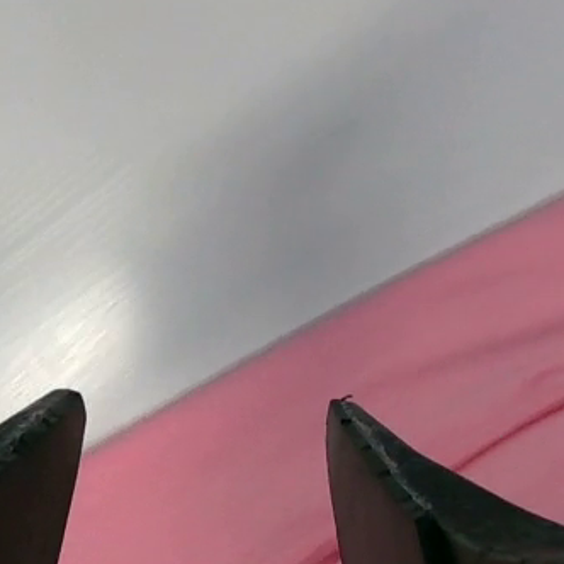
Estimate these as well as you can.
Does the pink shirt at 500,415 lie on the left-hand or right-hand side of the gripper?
right
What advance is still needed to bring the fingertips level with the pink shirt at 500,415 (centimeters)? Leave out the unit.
10.3
